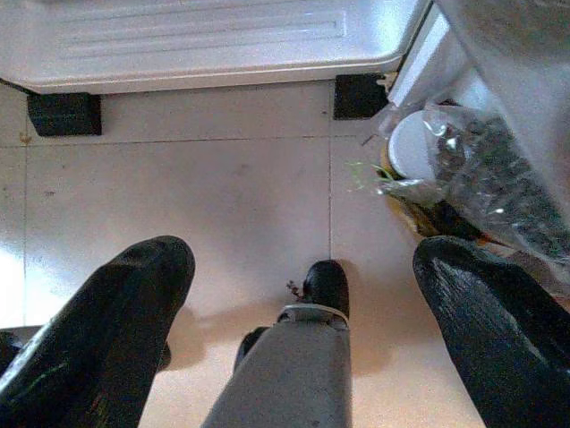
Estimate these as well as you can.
<question>The tiled floor @ (222, 195) or point (510, 272): which one is farther away from the camera? Answer in a sentence.</question>
<answer>The tiled floor @ (222, 195) lies farther out.</answer>
<question>Point (214, 66) or point (545, 328): which one is farther away from the camera? Answer in a sentence.</question>
<answer>Point (214, 66) lies farther out.</answer>
<question>What's the spatial distance between the tiled floor @ (222, 195) and point (179, 382) (centimeters)? Tell me briefly.</question>
<answer>roughly 34.1 cm</answer>
<question>Tell me how far into the scene point (115, 103) sits, measured from the camera. I need it in centimeters. Answer in a sentence.</question>
<answer>It's roughly 63.3 cm from the lens.</answer>
<question>Distance of point (213, 130) from the lens (centimeters)? Tell me briefly.</question>
<answer>62.0 cm, roughly.</answer>
